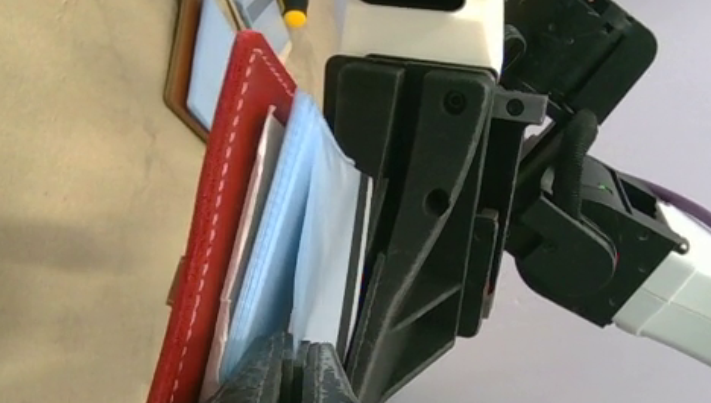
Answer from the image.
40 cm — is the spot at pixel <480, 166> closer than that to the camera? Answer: yes
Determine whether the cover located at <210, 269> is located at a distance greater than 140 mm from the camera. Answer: no
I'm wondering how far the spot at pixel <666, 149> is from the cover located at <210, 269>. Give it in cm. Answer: about 74.5 cm
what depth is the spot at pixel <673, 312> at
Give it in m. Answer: about 0.334 m
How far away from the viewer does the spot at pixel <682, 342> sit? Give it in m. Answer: about 0.343 m
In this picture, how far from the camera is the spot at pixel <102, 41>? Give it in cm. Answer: about 35.5 cm
